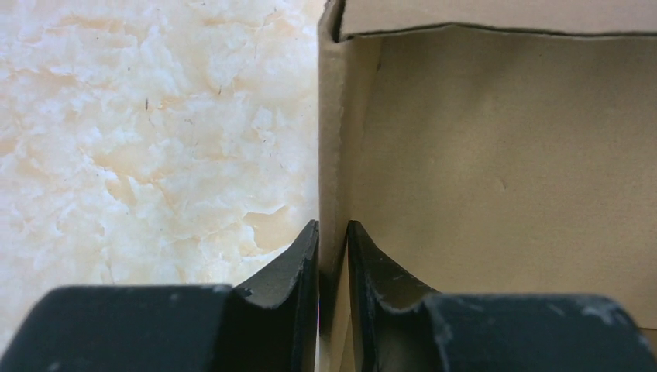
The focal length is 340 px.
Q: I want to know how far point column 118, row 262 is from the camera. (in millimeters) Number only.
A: 227
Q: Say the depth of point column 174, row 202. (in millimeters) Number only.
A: 233
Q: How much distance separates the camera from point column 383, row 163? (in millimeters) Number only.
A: 176
